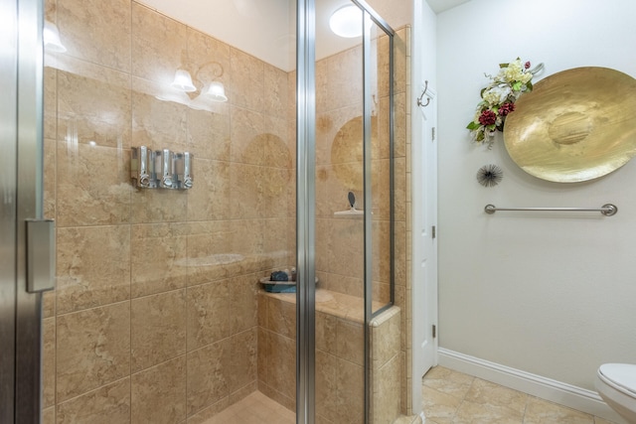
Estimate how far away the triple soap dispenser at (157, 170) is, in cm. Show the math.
Endpoints: (130, 167), (192, 167)
True span ~ 29.8 cm
Span in pixels = 192 - 130 = 62 px
Focal length ~ 290 px
Depth = focal length * true span / span in pixels = 290 * 29.8 / 62 = 139.4 cm
